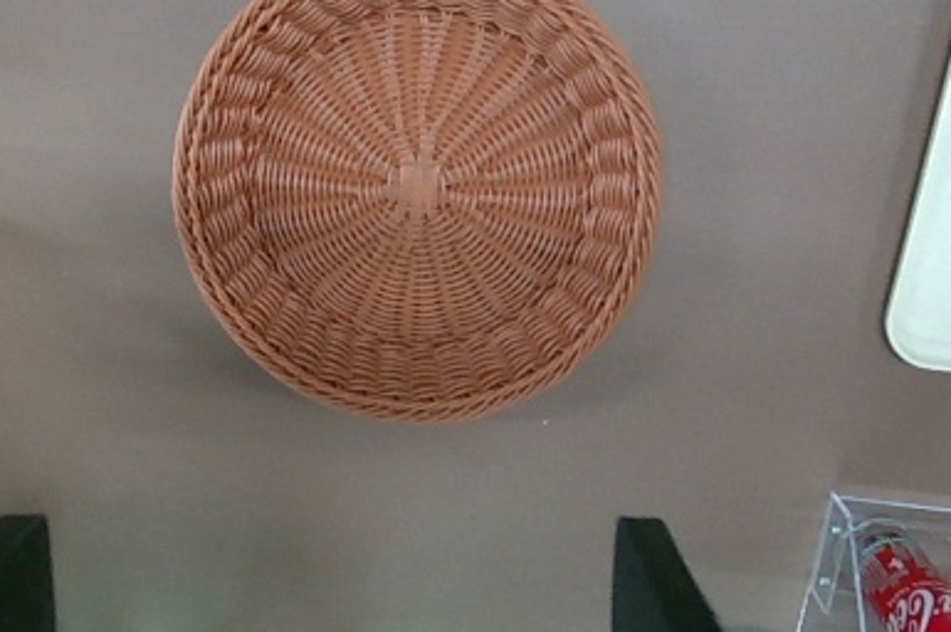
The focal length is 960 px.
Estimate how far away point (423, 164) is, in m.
0.613
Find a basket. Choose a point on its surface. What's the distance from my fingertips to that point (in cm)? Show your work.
Where the fingertips would meet: at (340, 532), depth ≈ 16.3 cm
Basket: at (418, 139), depth ≈ 61.0 cm
Ahead = object depth - fingertip depth = 61.0 - 16.3 = 44.7 cm
Right of the fingertips ≈ 1.7 cm
Down from the fingertips ≈ -10.7 cm
Distance = sqrt(ahead^2 + right^2 + down^2) = sqrt(44.7^2 + 1.7^2 + (-10.7)^2) = 46.0 cm
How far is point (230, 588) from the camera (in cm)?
70.7
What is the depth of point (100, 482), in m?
0.693
